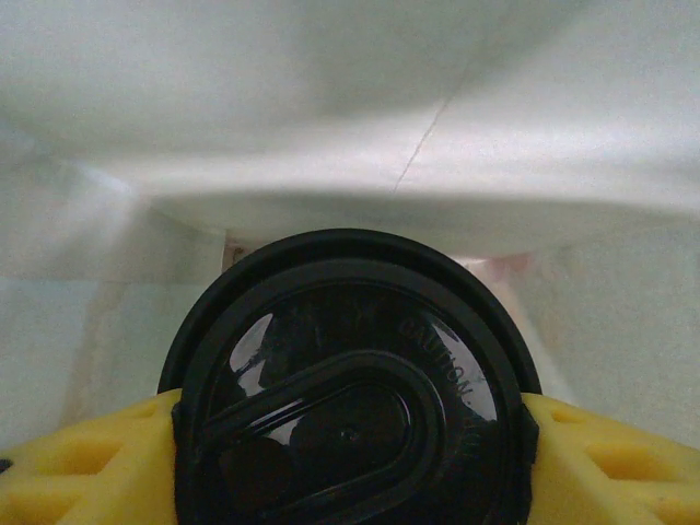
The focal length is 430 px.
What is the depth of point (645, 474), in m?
0.07
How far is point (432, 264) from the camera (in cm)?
9.5
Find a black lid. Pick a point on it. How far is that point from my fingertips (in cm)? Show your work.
Where the fingertips would meet: pixel (355, 418), depth ≈ 9.3 cm
Black lid: pixel (351, 372), depth ≈ 8.2 cm
Ahead = object depth - fingertip depth = 8.2 - 9.3 = -1.1 cm
Right of the fingertips ≈ -0.1 cm
Down from the fingertips ≈ -1.3 cm
Distance = sqrt(ahead^2 + right^2 + down^2) = sqrt((-1.1)^2 + (-0.1)^2 + (-1.3)^2) = 1.7 cm
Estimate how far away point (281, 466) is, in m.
0.08
